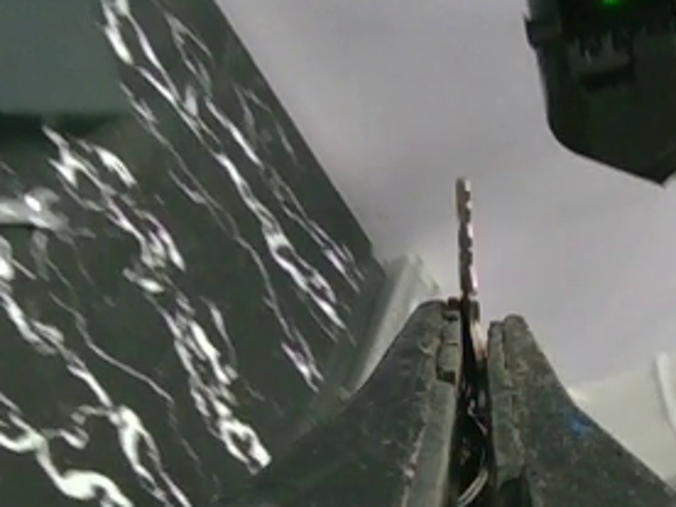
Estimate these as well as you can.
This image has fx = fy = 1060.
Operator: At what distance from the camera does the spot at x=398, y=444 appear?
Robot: Close to 0.094 m.
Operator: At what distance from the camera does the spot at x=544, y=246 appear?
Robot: Close to 0.867 m.
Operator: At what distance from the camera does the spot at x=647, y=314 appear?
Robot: Close to 0.880 m.
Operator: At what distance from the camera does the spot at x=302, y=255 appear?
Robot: Close to 0.749 m.
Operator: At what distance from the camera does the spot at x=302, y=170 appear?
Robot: Close to 0.798 m.
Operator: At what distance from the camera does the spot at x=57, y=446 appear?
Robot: Close to 0.498 m.
